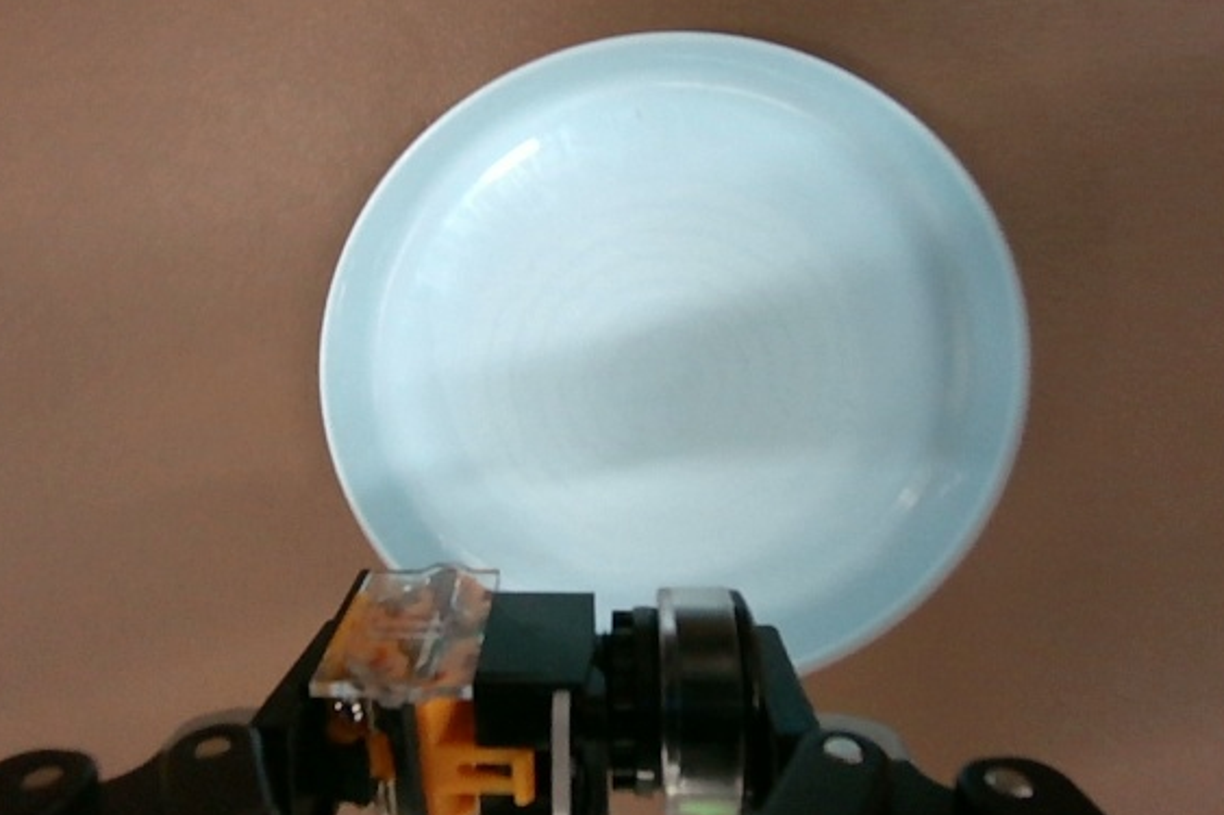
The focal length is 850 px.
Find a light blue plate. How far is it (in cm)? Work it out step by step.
Pixel: (675, 314)
Edge pixels: (345, 245), (1023, 415)
Apparent size = √((1023 − 345)² + (415 − 245)²) = 699 px
Real size ≈ 18.1 cm
Distance = focal length × real size ÷ apparent size = 850 × 18.1 ÷ 699 = 22.0 cm
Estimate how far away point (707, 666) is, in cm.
12.2
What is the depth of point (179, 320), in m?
0.239
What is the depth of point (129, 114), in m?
0.220
